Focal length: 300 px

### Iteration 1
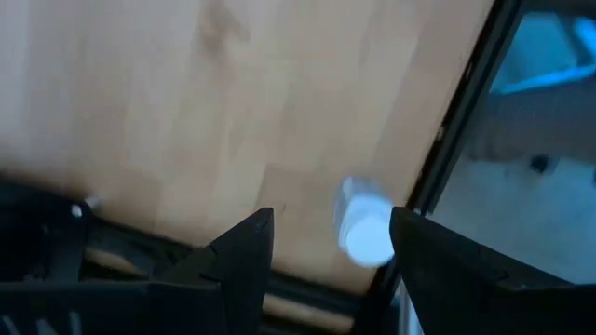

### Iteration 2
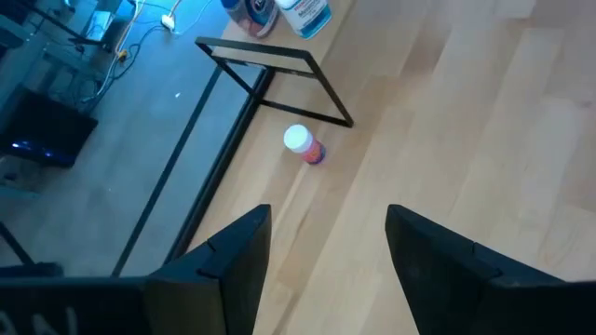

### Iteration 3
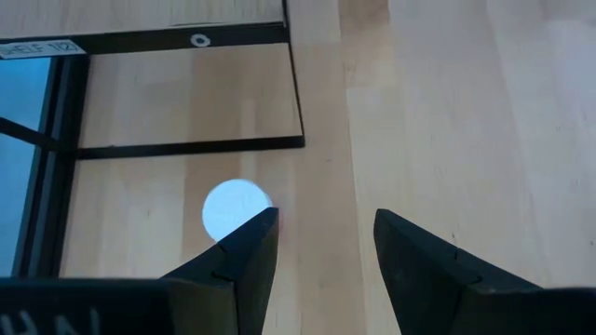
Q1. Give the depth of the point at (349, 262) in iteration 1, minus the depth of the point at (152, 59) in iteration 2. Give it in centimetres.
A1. -195.6 cm

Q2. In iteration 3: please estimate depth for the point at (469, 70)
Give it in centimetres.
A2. 27.1 cm


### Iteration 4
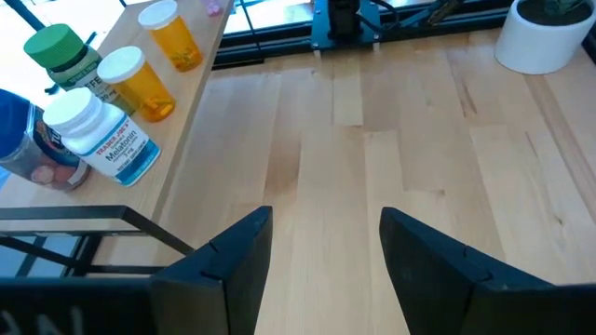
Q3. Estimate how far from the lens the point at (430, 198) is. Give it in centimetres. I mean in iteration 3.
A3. 24.3 cm

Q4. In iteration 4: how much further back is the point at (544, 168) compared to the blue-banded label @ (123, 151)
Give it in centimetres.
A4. 10.4 cm

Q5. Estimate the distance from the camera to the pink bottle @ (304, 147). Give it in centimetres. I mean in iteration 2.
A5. 43.4 cm

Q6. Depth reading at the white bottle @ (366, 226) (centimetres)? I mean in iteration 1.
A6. 24.4 cm

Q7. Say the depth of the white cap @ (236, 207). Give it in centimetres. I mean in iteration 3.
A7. 16.7 cm

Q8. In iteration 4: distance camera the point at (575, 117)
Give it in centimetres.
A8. 38.7 cm

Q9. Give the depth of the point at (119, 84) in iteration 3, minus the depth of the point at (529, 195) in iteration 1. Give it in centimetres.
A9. -53.4 cm

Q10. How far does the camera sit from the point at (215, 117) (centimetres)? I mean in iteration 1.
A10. 30.1 cm

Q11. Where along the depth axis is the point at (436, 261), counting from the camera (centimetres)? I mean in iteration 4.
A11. 6.9 cm

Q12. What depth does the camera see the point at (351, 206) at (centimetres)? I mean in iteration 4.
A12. 38.2 cm

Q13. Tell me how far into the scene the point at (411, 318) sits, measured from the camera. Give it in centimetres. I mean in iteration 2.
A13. 38.6 cm

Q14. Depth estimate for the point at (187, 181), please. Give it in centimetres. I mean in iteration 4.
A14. 45.4 cm

